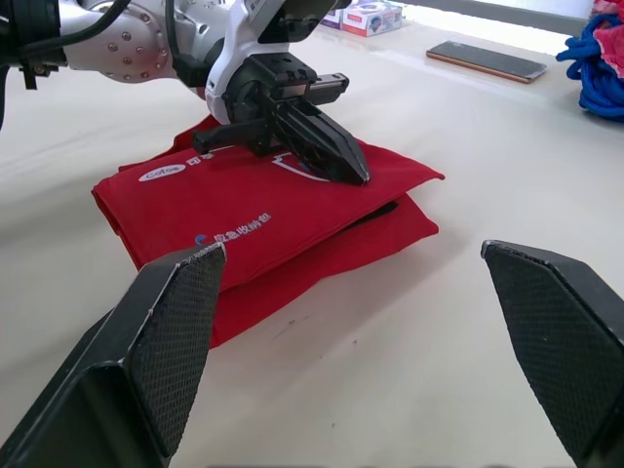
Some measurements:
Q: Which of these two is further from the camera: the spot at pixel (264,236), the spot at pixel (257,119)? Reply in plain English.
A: Of the spot at pixel (264,236) and the spot at pixel (257,119), the camera is farther from the spot at pixel (257,119).
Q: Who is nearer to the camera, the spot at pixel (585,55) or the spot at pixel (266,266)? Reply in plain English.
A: Of the spot at pixel (585,55) and the spot at pixel (266,266), the one in front from the camera's view is the spot at pixel (266,266).
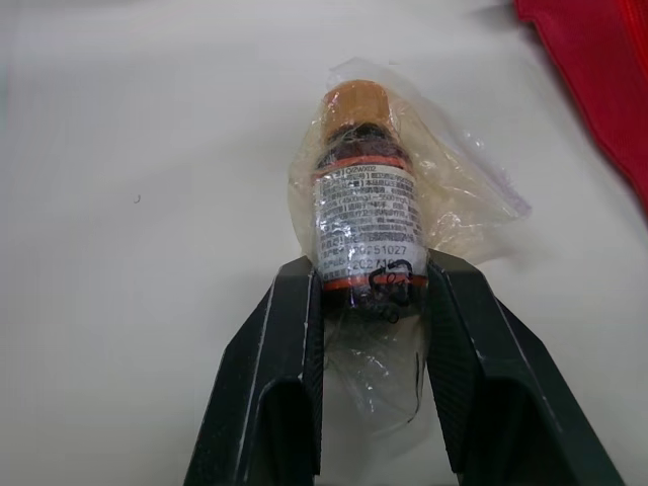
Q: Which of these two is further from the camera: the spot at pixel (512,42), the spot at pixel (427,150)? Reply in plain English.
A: Of the spot at pixel (512,42) and the spot at pixel (427,150), the camera is farther from the spot at pixel (512,42).
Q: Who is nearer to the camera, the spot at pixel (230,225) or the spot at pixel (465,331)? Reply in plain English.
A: Of the spot at pixel (230,225) and the spot at pixel (465,331), the one in front from the camera's view is the spot at pixel (465,331).
